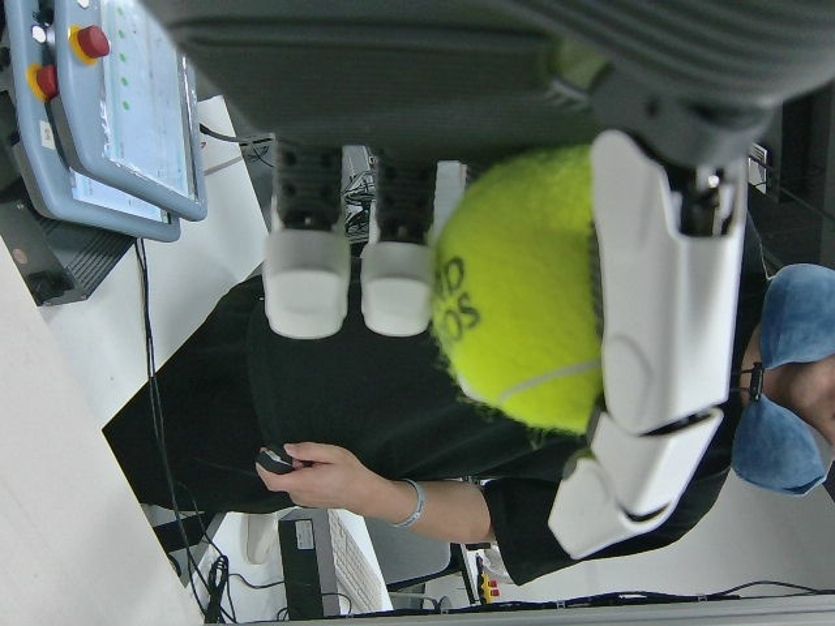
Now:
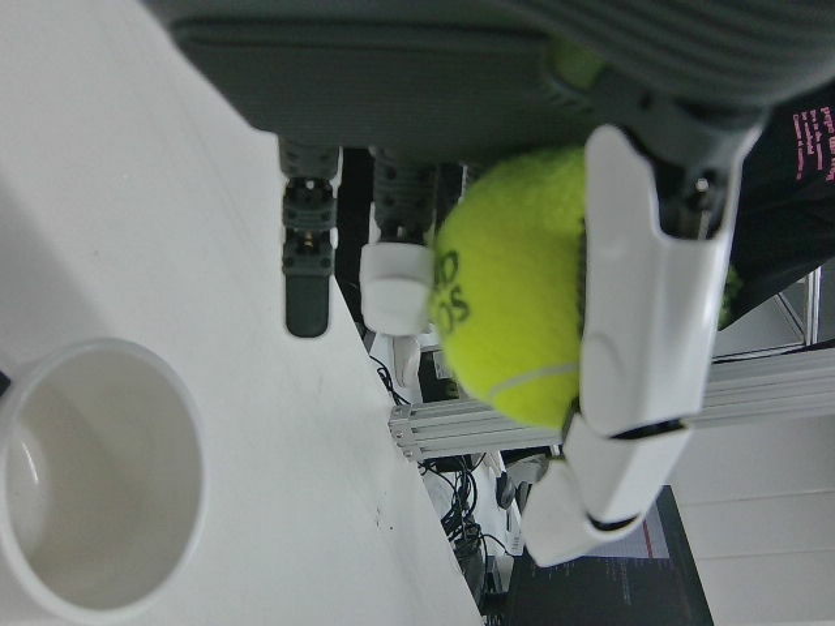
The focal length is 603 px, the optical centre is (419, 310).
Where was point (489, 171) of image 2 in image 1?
on the gripper
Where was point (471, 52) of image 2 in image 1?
on the gripper
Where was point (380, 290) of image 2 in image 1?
moved
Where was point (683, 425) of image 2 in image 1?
on the gripper
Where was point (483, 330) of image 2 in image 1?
moved
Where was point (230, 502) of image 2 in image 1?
out of view
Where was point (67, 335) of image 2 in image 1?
out of view
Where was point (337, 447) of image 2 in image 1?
out of view
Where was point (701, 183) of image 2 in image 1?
on the gripper
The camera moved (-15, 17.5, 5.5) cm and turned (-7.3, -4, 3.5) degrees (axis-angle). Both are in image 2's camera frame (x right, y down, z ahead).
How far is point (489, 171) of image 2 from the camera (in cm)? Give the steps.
Match in image 1: it moves with the camera, so can't triangulate
Depth ≈ 11.2 cm
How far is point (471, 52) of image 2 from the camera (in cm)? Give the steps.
Match in image 1: it moves with the camera, so can't triangulate
Depth ≈ 7.7 cm
